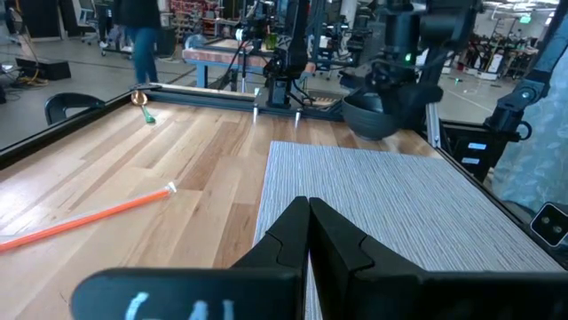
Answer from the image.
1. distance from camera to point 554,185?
About 86.4 inches from the camera.
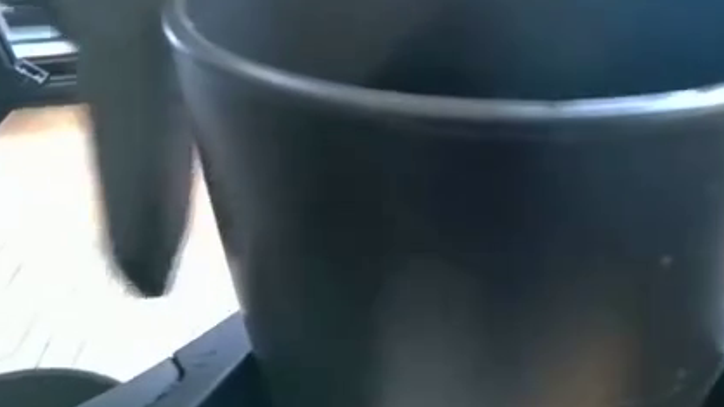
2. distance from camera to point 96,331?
About 13.6 inches from the camera.
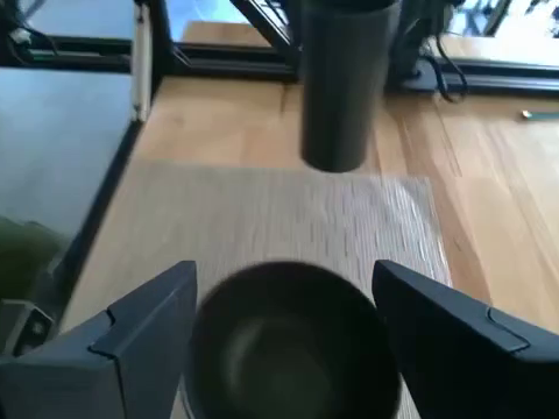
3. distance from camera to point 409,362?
About 3.5 inches from the camera.
